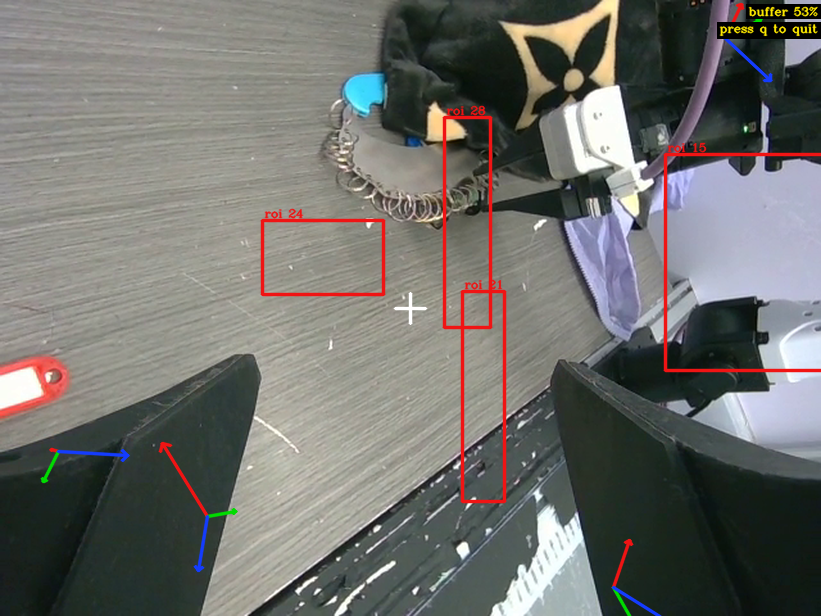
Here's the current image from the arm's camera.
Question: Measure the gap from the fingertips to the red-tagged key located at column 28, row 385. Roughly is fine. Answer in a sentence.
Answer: I estimate 0.19 m.

